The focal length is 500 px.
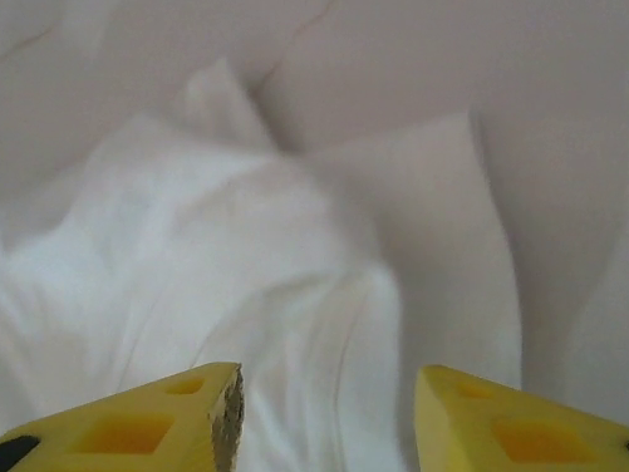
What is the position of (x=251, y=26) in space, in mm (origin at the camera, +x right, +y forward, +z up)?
(-23, 177, 77)

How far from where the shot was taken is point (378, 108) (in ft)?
0.515

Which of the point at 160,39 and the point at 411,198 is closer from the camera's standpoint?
the point at 411,198

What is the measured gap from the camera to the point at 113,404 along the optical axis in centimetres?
7.5

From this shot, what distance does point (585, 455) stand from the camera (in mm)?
63

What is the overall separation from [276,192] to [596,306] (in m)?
0.092

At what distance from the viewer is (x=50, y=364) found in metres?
0.178

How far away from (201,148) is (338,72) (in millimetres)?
54

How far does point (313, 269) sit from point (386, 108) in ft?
0.193

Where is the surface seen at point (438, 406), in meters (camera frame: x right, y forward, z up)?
(0.019, 0.078, -0.027)

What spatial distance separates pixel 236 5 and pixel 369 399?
0.145 meters

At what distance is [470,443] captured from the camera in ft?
0.214

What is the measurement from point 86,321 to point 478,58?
0.154 metres

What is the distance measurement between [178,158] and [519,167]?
0.100 meters

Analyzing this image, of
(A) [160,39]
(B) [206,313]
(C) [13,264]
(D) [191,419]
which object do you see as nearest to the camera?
(D) [191,419]

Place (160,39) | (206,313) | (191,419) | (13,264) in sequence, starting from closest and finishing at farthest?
1. (191,419)
2. (206,313)
3. (13,264)
4. (160,39)

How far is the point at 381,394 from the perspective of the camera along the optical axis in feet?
0.447

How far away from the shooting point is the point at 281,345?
14.6 cm

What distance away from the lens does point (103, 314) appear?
0.548 ft

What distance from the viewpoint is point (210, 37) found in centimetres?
18.5

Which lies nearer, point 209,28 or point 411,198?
point 411,198

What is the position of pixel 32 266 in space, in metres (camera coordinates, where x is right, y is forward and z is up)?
(-0.097, 0.171, -0.011)
